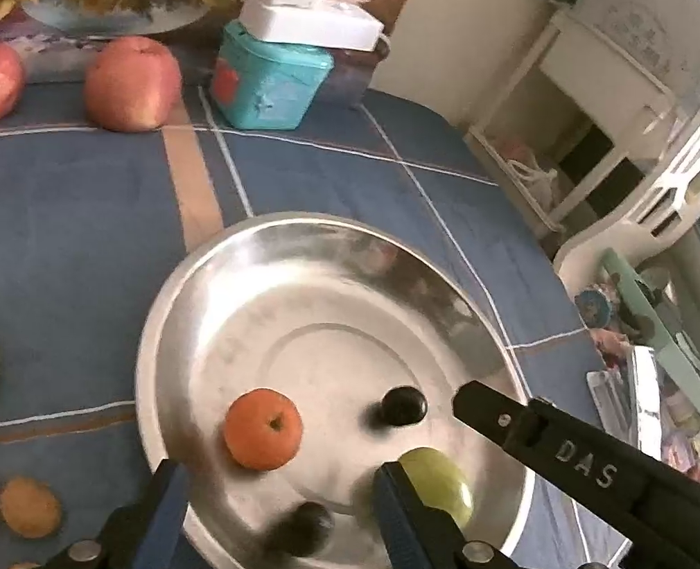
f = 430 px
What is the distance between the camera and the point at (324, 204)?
31.6 centimetres
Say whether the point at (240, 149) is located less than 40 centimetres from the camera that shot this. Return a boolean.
true
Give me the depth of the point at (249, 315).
22.5 centimetres
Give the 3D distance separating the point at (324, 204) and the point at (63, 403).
22.5 centimetres
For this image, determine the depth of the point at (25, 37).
23.3 centimetres
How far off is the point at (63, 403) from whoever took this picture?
15.0 centimetres
